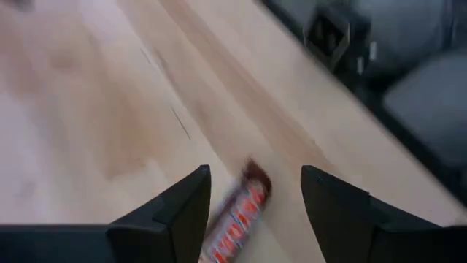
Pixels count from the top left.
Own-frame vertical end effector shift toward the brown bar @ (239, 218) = down
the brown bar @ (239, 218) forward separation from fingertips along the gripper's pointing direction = 3.9 cm
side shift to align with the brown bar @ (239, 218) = left: 0.7 cm
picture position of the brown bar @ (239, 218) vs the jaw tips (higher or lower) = lower
